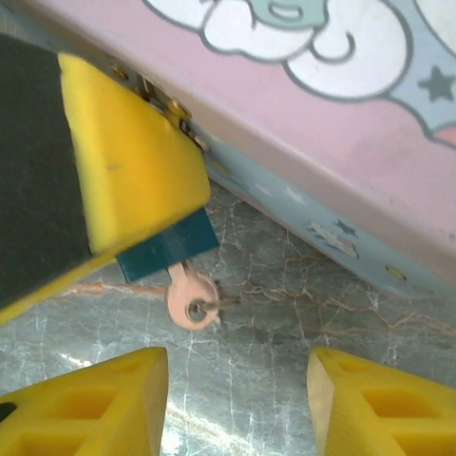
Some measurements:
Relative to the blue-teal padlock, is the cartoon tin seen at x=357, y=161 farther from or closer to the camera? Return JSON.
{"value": "closer"}
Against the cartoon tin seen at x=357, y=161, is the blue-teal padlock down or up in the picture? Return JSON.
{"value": "down"}
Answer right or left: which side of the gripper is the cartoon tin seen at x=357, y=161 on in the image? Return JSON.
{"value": "right"}
